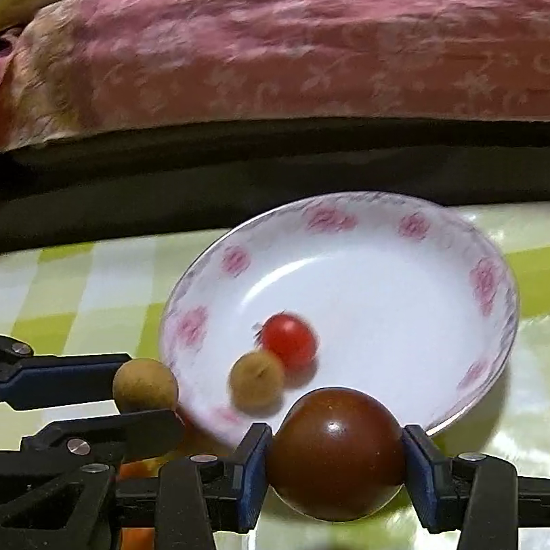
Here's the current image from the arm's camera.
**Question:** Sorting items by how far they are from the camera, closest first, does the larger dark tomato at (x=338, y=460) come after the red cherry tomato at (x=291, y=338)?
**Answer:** no

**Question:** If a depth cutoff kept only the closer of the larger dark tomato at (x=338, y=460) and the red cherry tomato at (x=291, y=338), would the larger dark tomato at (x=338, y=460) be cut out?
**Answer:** no

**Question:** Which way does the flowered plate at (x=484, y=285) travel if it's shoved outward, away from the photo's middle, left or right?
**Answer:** right

